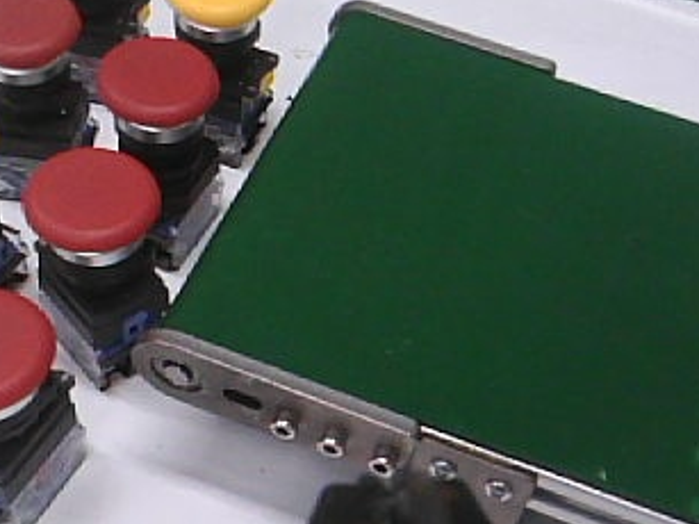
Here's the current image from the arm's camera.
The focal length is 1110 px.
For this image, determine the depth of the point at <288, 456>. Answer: Approx. 362 mm
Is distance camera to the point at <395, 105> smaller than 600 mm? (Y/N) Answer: Y
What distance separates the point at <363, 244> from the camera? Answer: Approx. 332 mm
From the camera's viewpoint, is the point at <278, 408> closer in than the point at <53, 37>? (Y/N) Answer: Y
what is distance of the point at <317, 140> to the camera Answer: Approx. 356 mm
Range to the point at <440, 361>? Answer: Approx. 310 mm
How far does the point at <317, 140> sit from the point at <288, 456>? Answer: Approx. 103 mm
